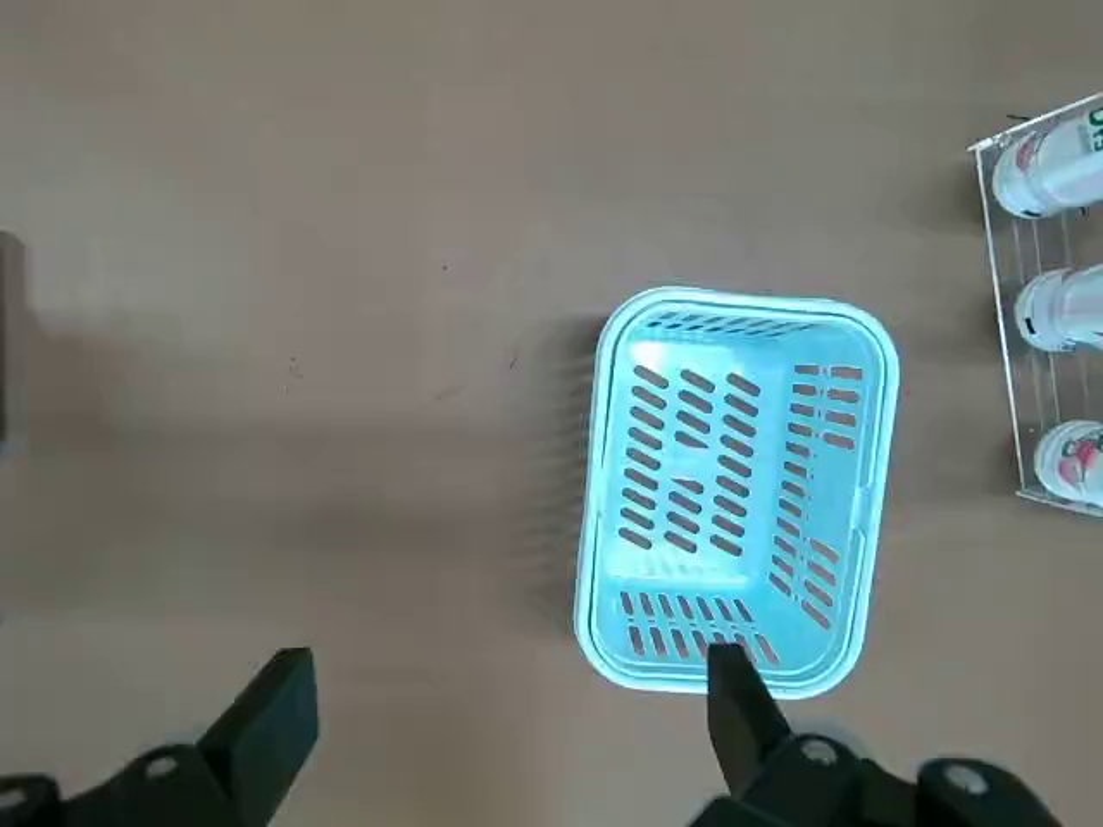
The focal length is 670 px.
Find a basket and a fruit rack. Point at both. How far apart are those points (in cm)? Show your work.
Basket: at (745, 409), depth ~ 57.4 cm
Fruit rack: at (1055, 388), depth ~ 58.8 cm
Gap across the image ~ 28.2 cm
Depth gap = 58.8 - 57.4 = 1.4 cm
Total distance = sqrt(gap across the image**2 + depth gap**2) = sqrt(28.2**2 + 1.4**2) = 28.2 cm
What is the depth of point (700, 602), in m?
0.573
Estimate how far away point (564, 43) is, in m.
0.562
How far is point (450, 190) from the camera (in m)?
0.572
